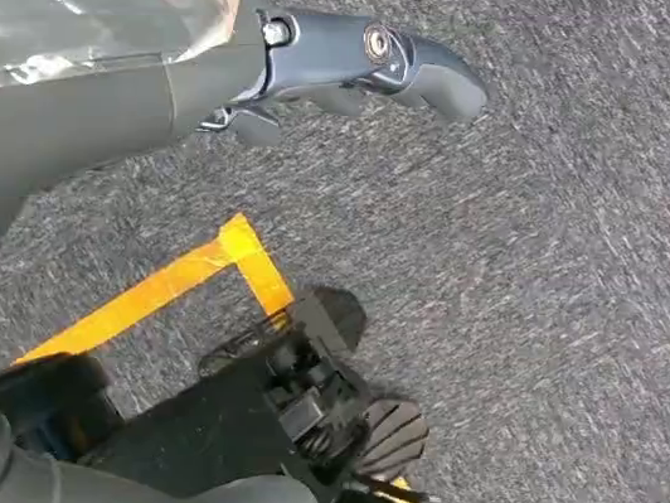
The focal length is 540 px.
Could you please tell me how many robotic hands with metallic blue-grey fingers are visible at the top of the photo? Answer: One hand
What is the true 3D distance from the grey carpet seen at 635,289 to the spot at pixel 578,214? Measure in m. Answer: 0.10 meters
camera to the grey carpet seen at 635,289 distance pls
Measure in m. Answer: 0.55 meters
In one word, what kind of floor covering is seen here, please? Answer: Carpet
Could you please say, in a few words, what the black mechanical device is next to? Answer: Orange-yellow tape
